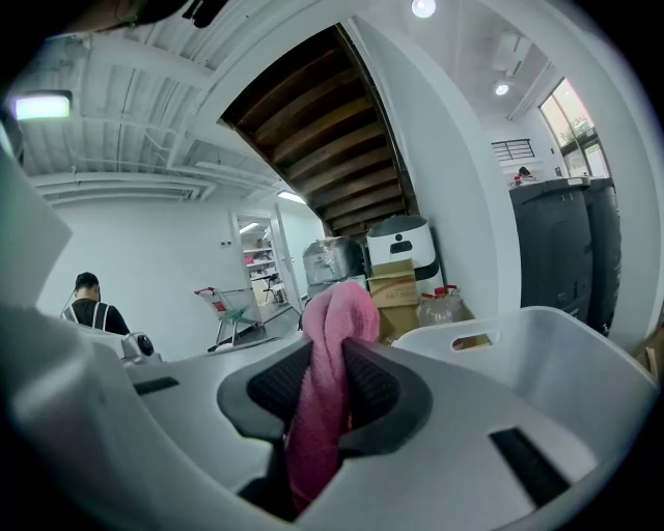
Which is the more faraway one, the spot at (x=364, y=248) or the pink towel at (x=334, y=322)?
The spot at (x=364, y=248)
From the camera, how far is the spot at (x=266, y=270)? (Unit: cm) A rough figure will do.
525 centimeters
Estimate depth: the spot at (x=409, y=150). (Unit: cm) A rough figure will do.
128 centimeters
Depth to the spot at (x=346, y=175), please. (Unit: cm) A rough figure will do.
167 centimeters
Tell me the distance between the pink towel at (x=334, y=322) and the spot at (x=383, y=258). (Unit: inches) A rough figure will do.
46 inches
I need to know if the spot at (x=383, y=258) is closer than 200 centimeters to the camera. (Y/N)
Y
